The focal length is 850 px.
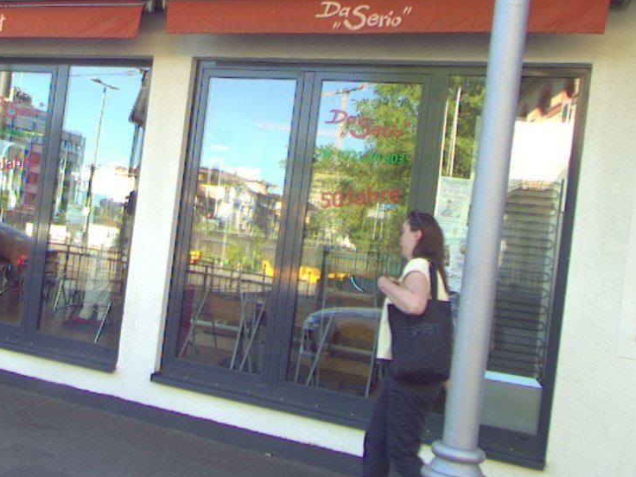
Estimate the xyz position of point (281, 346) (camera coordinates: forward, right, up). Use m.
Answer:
(6.12, -0.27, -0.73)

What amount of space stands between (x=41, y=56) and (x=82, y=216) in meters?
10.0

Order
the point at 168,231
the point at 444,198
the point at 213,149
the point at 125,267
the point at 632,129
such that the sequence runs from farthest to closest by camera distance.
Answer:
the point at 125,267 → the point at 213,149 → the point at 168,231 → the point at 444,198 → the point at 632,129

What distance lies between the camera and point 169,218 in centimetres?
641

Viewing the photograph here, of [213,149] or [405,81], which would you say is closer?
[405,81]

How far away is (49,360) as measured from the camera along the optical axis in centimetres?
654

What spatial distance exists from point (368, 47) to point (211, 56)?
1148mm

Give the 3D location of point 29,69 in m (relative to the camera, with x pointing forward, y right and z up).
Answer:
(6.87, -2.40, 1.38)

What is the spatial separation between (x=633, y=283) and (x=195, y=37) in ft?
10.6

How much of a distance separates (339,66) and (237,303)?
1.97 meters

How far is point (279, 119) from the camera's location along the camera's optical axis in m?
15.8

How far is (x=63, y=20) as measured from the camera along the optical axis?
20.8 ft

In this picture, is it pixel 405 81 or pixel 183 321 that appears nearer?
pixel 405 81

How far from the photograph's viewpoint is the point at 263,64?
6386 mm

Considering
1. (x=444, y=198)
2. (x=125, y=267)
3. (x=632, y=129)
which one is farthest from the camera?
(x=125, y=267)

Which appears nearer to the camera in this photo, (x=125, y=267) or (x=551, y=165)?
(x=551, y=165)

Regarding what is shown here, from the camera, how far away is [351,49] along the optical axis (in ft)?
19.9

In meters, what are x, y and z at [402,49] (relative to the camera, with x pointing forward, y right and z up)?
(6.00, 0.53, 1.22)

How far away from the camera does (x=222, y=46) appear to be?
249 inches

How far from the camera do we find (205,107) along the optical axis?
6417mm

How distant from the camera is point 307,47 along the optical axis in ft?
20.2

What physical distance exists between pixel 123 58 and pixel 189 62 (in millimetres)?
589

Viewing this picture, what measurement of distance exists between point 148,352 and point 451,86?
281 cm
